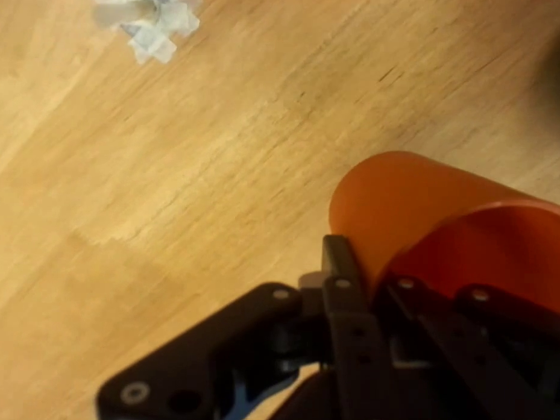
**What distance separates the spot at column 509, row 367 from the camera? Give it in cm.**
about 8.8 cm

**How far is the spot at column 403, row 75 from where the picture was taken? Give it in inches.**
about 9.9 in

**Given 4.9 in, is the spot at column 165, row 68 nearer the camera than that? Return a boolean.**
false

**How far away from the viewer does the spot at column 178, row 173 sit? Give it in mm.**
about 275 mm

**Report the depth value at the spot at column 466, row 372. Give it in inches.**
about 3.4 in

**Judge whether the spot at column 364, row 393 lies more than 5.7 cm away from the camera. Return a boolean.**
true

